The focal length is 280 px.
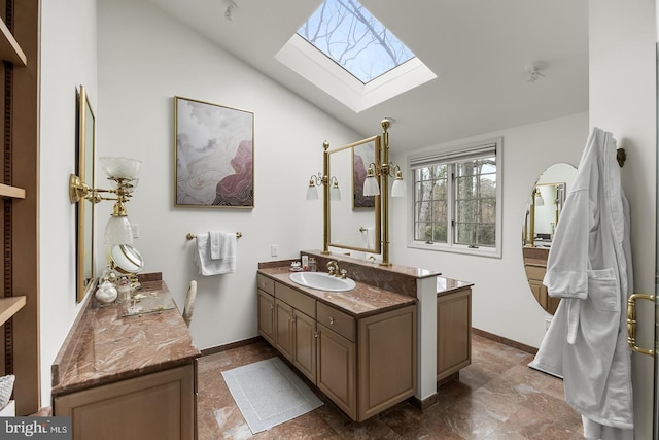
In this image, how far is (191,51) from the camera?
2668 millimetres

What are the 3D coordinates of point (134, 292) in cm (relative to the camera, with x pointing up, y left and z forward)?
(-53, 145, 210)

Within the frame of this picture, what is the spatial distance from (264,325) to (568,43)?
10.9 feet

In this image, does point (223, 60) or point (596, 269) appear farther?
point (223, 60)

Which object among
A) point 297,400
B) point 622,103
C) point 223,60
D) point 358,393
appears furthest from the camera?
point 223,60

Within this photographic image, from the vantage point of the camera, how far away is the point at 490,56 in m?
2.11

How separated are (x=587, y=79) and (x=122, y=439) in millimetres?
3414

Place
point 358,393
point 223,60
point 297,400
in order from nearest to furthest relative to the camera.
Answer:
point 358,393 → point 297,400 → point 223,60

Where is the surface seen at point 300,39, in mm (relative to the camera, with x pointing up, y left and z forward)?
(1811, 295, 2848)

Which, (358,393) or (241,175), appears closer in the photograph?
(358,393)

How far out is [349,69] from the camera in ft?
10.2

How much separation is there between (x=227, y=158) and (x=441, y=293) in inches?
90.0

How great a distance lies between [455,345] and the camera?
2.28m

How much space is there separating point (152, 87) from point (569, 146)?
3706mm

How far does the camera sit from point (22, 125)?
75 cm

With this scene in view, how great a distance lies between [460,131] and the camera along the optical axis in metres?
3.13

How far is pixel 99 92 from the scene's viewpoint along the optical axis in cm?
227

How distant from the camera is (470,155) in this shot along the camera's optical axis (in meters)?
3.23

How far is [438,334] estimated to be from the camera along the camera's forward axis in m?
2.15

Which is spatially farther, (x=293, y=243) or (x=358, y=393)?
(x=293, y=243)

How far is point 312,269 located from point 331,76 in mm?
2100

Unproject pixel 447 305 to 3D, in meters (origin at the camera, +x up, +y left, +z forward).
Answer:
(-0.66, -0.91, 2.20)

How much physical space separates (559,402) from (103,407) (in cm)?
278
